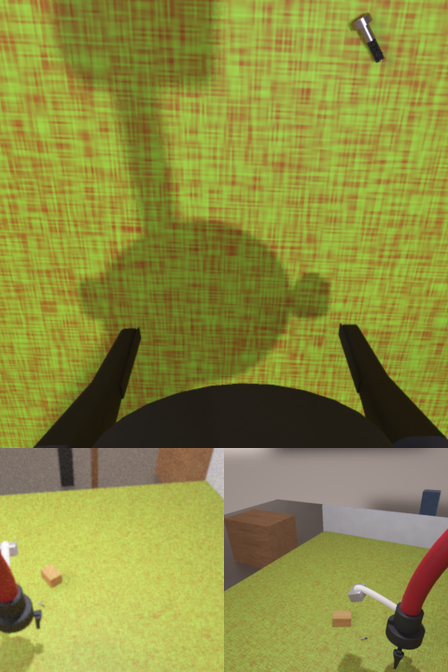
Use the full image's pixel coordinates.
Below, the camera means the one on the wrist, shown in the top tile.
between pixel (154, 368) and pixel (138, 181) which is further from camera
Pixel (154, 368) sits farther back.
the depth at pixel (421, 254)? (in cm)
Roughly 20.0 cm from the viewpoint.
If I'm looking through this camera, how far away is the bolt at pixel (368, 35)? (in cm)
About 15.8 cm.
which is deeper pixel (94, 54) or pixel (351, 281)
I'd go with pixel (351, 281).
